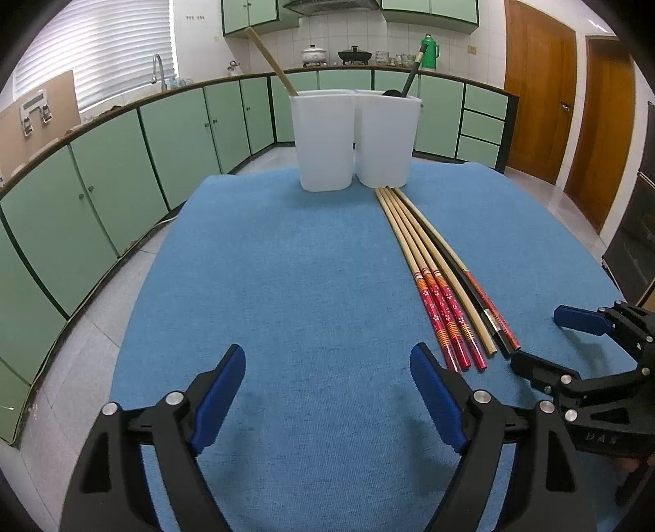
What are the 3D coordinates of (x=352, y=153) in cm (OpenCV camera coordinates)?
(3.0, -15.0, 27.3)

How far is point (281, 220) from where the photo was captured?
260mm

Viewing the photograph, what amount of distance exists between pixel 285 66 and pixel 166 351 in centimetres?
297.2

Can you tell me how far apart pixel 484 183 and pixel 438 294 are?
0.992 ft

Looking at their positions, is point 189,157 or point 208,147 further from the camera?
point 208,147

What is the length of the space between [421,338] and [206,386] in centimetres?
13.2

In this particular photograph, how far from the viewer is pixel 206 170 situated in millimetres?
1431

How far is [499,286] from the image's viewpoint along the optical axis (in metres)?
0.184

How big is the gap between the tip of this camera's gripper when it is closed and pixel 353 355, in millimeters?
29

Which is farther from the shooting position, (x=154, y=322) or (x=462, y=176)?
(x=462, y=176)

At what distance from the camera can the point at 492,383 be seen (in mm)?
127

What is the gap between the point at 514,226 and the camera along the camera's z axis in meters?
0.251

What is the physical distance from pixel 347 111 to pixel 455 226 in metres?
0.170

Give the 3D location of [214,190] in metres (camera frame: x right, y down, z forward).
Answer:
(-0.172, -0.134, 0.337)

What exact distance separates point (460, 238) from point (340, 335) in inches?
6.54

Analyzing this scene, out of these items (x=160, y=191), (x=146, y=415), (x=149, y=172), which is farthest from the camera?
(x=160, y=191)

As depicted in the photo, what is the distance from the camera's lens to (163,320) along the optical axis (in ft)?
0.562

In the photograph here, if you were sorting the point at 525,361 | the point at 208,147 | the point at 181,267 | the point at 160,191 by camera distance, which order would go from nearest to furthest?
the point at 525,361 < the point at 181,267 < the point at 160,191 < the point at 208,147

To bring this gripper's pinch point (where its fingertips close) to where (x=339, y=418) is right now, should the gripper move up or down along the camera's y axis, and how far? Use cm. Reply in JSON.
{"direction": "down", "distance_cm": 4.3}

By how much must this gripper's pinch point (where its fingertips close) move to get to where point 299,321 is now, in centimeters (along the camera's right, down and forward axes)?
(-1.9, -0.5, 4.0)

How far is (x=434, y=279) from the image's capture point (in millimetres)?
191

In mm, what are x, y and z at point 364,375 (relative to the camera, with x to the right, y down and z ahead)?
(22, 58, 141)

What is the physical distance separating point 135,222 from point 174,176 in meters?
0.367

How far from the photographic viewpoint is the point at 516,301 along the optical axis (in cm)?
17.1

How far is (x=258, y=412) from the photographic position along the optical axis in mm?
125

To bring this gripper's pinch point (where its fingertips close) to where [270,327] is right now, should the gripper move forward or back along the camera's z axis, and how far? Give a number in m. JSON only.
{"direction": "forward", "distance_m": 0.037}
